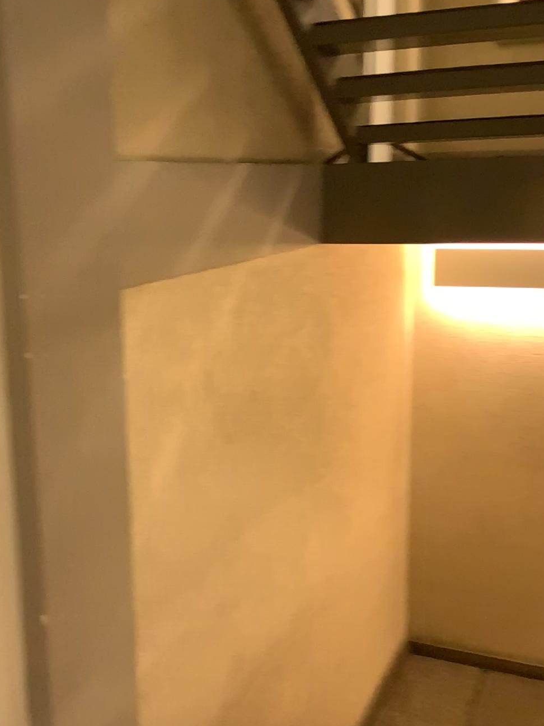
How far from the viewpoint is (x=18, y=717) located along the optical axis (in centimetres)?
234

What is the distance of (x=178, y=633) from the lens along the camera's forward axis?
3261 millimetres

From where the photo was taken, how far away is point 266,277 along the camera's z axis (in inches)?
150

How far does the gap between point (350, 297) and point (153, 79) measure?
2.07 metres

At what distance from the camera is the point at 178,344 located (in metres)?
3.16

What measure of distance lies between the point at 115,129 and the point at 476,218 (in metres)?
1.81

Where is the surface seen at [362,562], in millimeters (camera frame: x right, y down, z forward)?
(500, 1101, 4972)

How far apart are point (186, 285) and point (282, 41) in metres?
1.03

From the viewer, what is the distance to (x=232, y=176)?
3300mm

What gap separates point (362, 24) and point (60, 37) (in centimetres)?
136

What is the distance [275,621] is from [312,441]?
0.84 m

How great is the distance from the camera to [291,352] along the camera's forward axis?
4055 mm

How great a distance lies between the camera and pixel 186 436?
328 centimetres

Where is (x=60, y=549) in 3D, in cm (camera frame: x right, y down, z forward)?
(-59, 53, 248)

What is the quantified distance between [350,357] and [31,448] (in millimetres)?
2608

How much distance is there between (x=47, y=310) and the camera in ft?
7.54

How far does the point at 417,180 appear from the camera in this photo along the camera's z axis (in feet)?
12.9

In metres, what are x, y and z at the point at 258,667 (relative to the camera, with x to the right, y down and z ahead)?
(-0.06, 1.34, 3.95)
